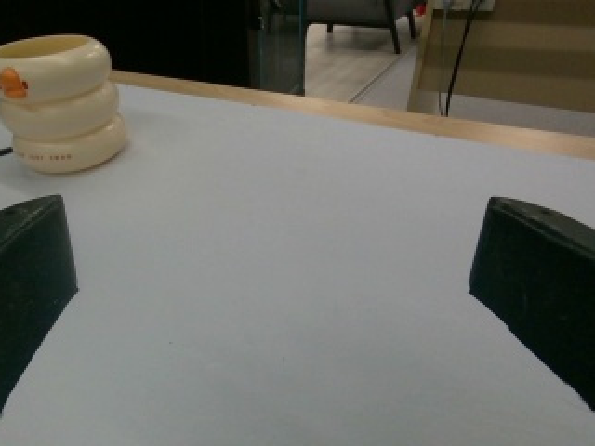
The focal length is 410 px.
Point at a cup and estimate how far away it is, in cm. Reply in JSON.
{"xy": [43, 73], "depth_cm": 30.6}
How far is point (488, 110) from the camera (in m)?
1.90
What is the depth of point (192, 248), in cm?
27.0
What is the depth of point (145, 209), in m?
0.31
